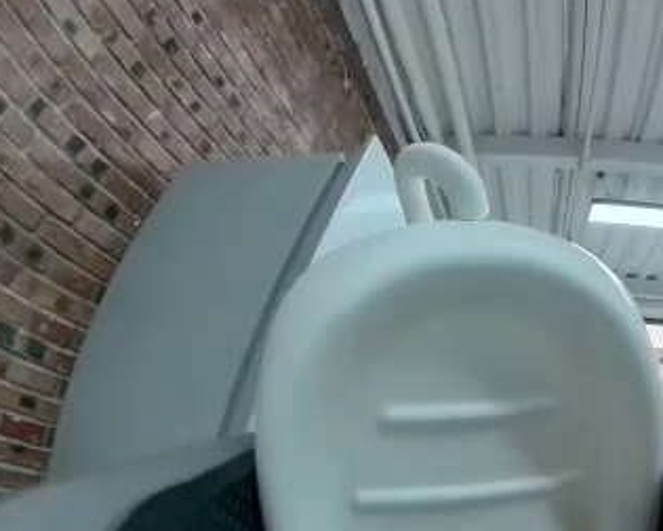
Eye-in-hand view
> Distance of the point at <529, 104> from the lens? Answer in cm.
The point at <529, 104> sits about 145.7 cm away.
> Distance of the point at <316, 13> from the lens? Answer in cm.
The point at <316, 13> sits about 112.4 cm away.
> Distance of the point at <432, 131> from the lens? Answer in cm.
The point at <432, 131> sits about 152.9 cm away.
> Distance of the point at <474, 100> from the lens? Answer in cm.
The point at <474, 100> sits about 162.0 cm away.
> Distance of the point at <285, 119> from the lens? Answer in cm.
The point at <285, 119> sits about 112.9 cm away.
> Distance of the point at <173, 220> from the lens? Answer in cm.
The point at <173, 220> sits about 67.2 cm away.
